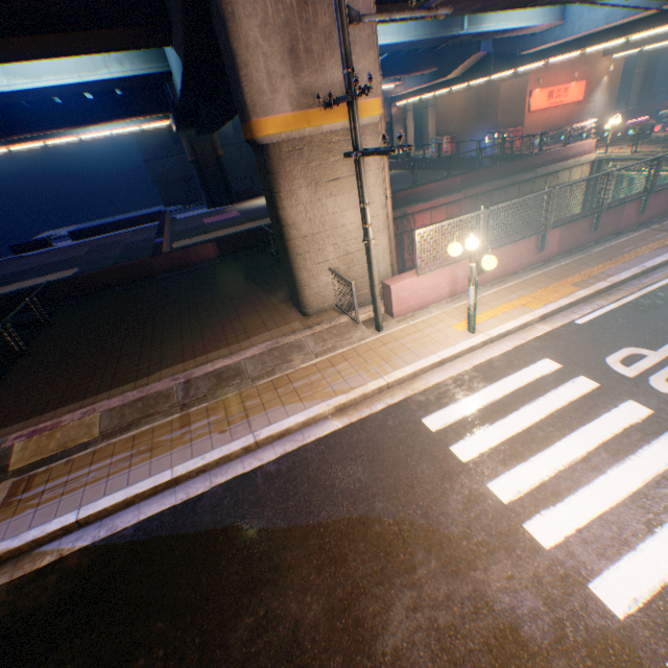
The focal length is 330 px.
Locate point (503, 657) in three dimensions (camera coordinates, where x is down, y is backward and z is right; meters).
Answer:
(3.25, -3.36, 1.71)

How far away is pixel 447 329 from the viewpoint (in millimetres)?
8242

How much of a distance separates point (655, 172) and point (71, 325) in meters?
20.8

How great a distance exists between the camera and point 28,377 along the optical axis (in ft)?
31.2

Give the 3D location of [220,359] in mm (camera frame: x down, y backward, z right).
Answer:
(642, -8391, -2845)

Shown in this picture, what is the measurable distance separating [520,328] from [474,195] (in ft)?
54.1

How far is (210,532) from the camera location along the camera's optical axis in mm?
5012

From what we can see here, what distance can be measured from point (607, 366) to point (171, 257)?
54.8 ft

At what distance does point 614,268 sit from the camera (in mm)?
9422

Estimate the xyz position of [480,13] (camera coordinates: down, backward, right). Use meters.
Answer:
(-13.41, -13.95, 6.13)

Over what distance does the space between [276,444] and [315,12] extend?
8.66 metres

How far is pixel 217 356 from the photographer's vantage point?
342 inches

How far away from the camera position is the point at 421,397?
6.69m

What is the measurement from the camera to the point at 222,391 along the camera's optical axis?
24.8 ft

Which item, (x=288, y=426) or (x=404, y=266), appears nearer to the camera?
(x=288, y=426)

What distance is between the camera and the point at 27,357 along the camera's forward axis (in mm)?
10688

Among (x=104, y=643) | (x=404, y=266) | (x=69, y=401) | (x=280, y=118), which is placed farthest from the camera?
(x=404, y=266)

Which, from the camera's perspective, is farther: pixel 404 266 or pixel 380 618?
pixel 404 266

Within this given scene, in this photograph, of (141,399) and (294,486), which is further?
(141,399)

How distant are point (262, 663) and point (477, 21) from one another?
25661 mm

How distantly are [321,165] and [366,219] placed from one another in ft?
6.91

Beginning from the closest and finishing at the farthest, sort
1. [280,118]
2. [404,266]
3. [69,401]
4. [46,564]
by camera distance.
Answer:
1. [46,564]
2. [280,118]
3. [69,401]
4. [404,266]

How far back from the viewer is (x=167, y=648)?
3.89 m
